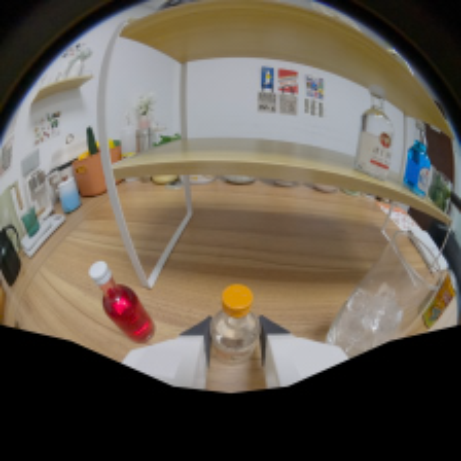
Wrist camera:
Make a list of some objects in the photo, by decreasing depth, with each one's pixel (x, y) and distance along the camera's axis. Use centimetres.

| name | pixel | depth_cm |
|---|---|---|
| white flower | [145, 103] | 95.1 |
| terracotta pot | [89, 178] | 44.6 |
| red bottle with white cap | [122, 305] | 12.1 |

